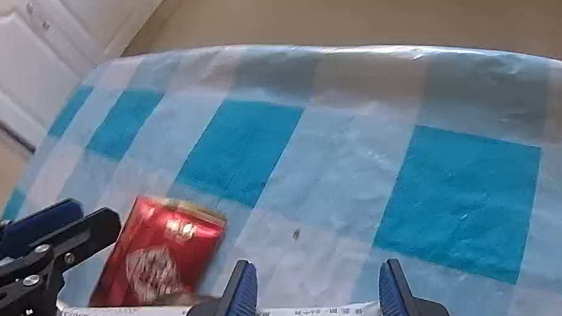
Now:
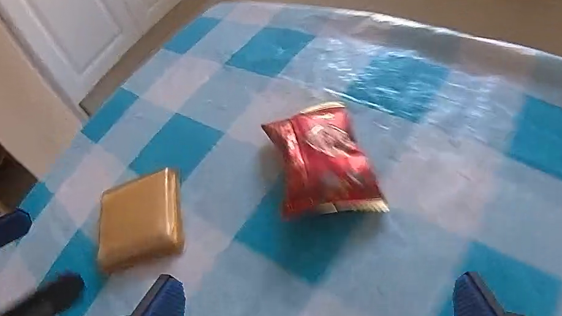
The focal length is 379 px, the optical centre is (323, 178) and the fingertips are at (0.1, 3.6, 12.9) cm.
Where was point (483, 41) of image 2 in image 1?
[359, 52]
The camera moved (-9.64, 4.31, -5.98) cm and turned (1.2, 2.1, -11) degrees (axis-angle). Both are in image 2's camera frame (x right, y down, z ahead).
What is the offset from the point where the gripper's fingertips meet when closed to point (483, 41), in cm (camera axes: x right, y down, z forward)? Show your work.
Same point in image 1: (359, 52)
Lens distortion: too large to triangulate
Estimated depth ≈ 24.2 cm
Right of the camera ≈ 11.5 cm
Down from the camera ≈ -9.8 cm
From the fingertips = (right, down, depth) - fingertips = (11.5, -9.8, 24.2) - (0.1, 3.6, 12.9) = (11.4, -13.4, 11.3) cm
If I closed now, would that point be between the fingertips? no
